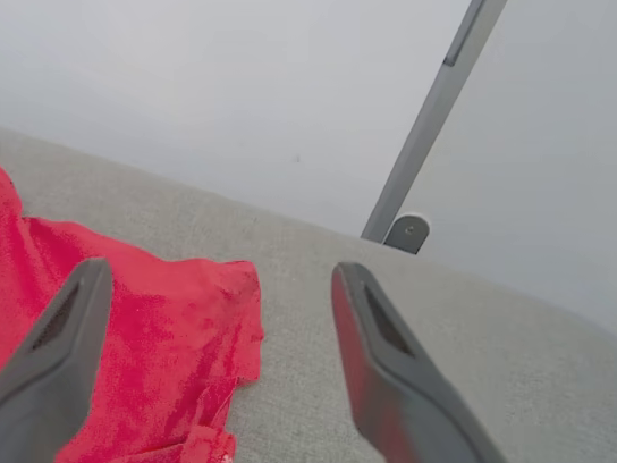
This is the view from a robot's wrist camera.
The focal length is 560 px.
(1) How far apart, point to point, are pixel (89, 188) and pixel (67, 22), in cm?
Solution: 27.8 cm
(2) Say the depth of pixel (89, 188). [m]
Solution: 0.392 m
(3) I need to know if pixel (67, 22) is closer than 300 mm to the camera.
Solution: no
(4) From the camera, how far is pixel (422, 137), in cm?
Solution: 62.7 cm
